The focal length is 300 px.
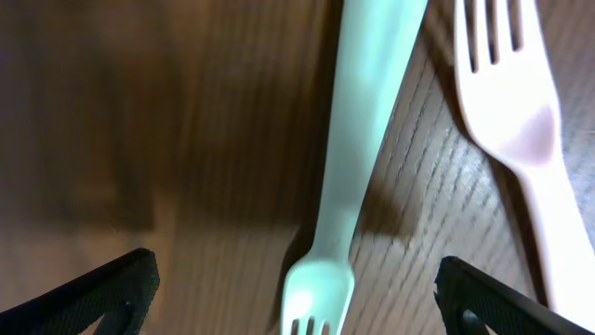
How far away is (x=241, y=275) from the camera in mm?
118

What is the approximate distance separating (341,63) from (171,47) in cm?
5.2

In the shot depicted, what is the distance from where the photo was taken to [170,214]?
11.1 centimetres

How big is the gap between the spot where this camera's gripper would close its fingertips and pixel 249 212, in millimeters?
28

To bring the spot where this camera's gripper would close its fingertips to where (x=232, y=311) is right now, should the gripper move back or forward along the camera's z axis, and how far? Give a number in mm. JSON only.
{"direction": "forward", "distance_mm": 29}

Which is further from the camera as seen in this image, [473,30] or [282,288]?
[282,288]

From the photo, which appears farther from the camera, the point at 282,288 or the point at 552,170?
the point at 282,288

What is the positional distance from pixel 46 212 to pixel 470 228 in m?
0.157

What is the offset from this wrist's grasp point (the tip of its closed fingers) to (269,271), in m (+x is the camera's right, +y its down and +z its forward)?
(-0.010, 0.006, 0.022)

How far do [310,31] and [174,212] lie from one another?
0.078m

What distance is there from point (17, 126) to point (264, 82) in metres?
0.086

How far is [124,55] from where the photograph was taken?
0.305ft

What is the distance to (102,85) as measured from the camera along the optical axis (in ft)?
0.316

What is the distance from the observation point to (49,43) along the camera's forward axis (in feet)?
0.304

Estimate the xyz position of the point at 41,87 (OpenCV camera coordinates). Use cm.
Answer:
(-8.2, -2.5, 9.7)

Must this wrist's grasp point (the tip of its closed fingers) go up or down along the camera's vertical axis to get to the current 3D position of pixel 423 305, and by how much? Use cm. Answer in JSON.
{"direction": "down", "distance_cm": 2.1}

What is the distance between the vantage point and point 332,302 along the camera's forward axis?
0.115 m

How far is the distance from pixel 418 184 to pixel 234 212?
0.065 metres

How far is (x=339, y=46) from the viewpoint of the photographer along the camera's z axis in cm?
8.9

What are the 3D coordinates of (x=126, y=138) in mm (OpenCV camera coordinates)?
(-57, -10, 102)

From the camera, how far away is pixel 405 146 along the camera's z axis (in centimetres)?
9.9

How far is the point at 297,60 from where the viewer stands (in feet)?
0.301

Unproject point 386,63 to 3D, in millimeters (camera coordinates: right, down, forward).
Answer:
(27, -30, 88)
